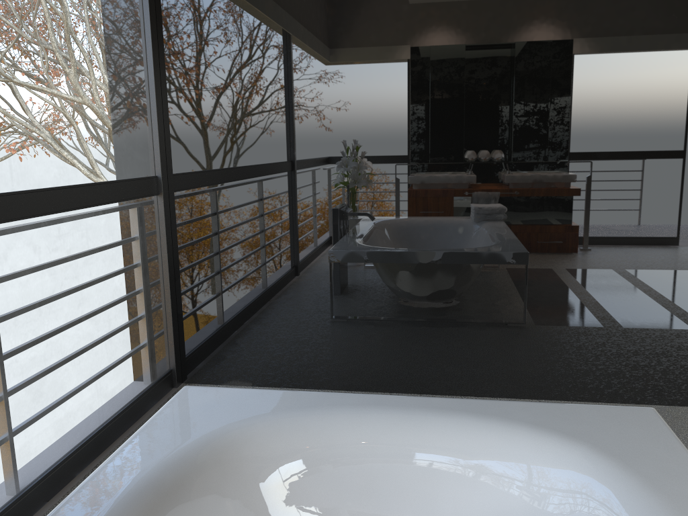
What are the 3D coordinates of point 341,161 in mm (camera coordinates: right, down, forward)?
(-11, -422, 2779)

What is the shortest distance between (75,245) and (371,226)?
204 cm

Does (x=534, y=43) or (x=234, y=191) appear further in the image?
(x=234, y=191)

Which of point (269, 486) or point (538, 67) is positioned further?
point (538, 67)

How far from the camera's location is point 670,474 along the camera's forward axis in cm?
127

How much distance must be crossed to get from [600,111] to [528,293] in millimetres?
859

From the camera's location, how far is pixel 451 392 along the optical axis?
2893 millimetres

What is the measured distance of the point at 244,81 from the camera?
279 cm

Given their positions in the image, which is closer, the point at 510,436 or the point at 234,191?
the point at 510,436

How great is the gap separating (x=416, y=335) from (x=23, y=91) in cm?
269

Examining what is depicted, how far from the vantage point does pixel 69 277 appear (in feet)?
11.9

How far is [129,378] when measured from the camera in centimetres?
414

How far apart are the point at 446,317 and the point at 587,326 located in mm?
639

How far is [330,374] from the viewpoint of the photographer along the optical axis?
2976mm

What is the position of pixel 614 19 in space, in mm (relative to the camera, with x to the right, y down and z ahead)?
(1131, -971, 2492)

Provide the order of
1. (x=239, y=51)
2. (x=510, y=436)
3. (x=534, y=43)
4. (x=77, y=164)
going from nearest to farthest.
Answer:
(x=510, y=436)
(x=534, y=43)
(x=239, y=51)
(x=77, y=164)

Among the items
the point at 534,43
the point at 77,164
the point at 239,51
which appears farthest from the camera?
the point at 77,164

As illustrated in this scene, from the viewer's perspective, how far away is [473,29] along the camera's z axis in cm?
259

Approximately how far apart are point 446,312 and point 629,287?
821 millimetres

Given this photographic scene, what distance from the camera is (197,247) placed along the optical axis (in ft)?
9.74

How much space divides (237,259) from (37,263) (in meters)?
1.34

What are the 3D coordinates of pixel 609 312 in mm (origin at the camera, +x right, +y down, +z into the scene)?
(1204, 273, 2707)

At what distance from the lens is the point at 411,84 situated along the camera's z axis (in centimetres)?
267
